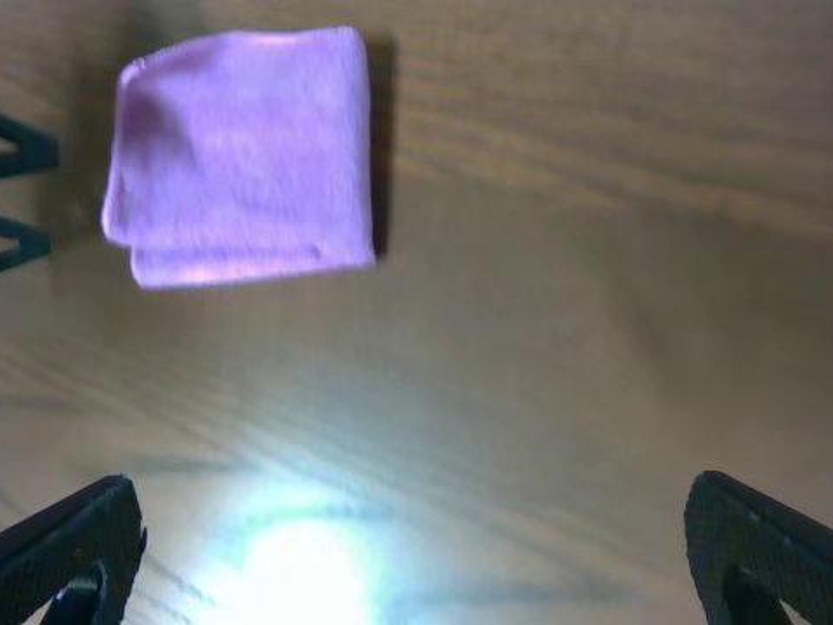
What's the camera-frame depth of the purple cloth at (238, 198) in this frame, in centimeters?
30.9 cm.
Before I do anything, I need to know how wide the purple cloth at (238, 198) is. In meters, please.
0.143 m.
